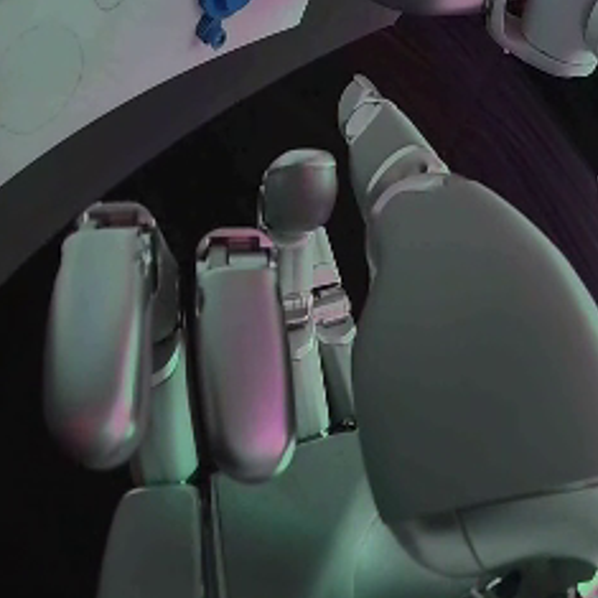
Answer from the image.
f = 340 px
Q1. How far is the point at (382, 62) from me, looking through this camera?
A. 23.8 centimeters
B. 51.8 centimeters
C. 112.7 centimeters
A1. C.

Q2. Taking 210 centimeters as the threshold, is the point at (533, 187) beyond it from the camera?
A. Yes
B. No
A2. B.

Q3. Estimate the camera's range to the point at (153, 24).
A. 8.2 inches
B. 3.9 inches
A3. A.

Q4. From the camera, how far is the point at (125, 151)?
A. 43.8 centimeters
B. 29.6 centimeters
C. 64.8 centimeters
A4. B.

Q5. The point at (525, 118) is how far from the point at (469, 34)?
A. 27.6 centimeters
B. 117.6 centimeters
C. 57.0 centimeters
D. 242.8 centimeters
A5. C.

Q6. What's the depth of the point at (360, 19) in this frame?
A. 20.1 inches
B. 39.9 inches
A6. A.

